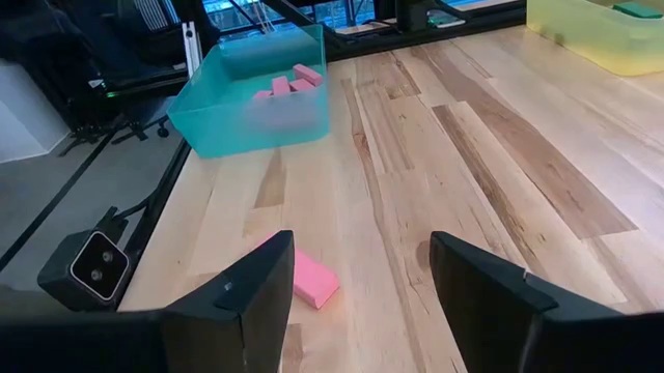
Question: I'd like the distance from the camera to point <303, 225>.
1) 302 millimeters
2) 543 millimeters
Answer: 1

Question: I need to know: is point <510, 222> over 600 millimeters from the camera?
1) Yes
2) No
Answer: 2

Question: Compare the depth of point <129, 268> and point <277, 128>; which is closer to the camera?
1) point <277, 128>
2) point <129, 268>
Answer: 2

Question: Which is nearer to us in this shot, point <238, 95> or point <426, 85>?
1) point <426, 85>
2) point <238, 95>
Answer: 1

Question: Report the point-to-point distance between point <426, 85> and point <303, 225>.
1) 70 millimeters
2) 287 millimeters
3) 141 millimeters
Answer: 2

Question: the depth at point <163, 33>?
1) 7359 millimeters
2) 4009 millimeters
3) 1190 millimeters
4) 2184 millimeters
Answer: 4

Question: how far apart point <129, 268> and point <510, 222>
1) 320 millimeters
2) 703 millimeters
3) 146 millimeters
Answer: 1

